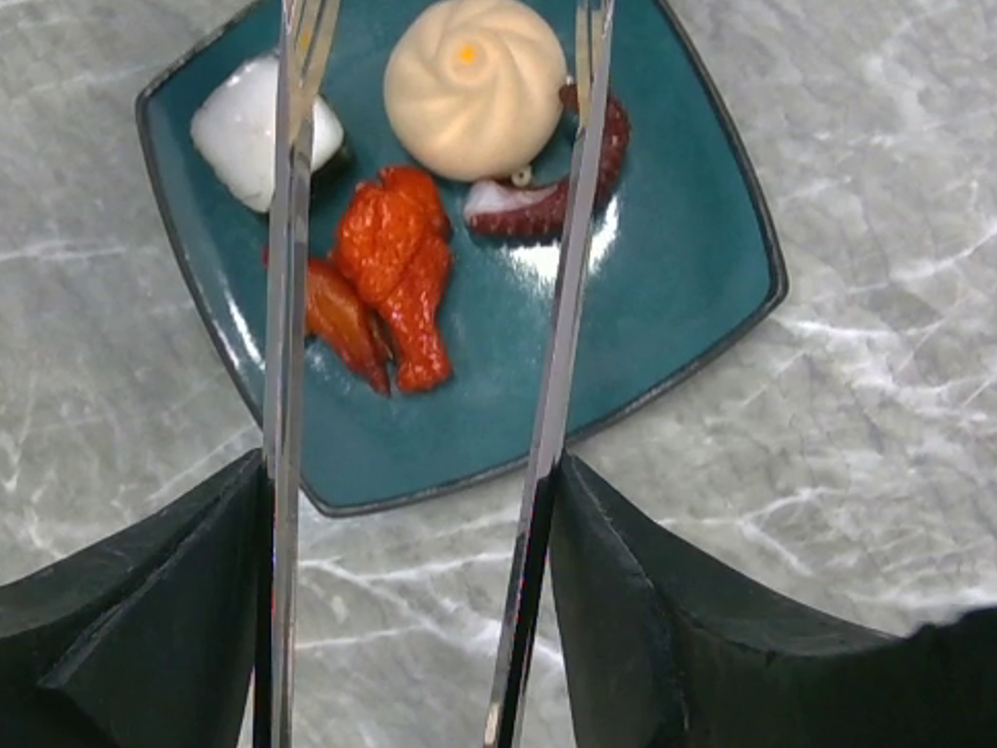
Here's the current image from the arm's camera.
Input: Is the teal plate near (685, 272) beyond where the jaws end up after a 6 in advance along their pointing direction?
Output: no
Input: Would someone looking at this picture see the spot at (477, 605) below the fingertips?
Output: yes
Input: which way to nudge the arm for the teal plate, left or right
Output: right
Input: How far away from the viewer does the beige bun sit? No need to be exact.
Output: 10 in
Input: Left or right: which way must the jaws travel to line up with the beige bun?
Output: right
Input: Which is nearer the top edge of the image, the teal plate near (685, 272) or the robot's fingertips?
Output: the teal plate near (685, 272)
